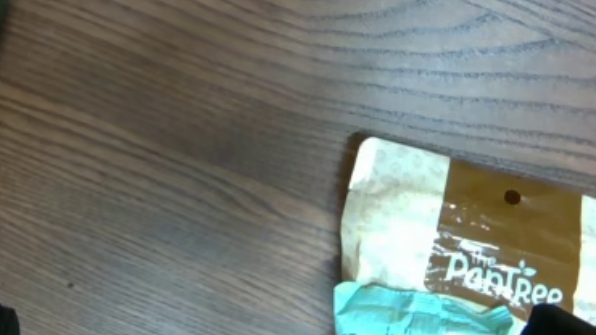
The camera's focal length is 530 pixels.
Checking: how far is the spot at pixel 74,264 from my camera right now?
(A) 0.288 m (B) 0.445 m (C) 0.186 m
(A)
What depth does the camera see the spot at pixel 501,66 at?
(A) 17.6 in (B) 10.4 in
(B)
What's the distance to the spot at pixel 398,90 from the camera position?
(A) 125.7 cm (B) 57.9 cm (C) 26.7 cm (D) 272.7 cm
(C)
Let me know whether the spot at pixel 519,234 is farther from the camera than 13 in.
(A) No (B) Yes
(A)
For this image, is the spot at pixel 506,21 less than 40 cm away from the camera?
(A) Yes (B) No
(A)
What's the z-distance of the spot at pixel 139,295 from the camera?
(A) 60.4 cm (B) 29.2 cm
(B)
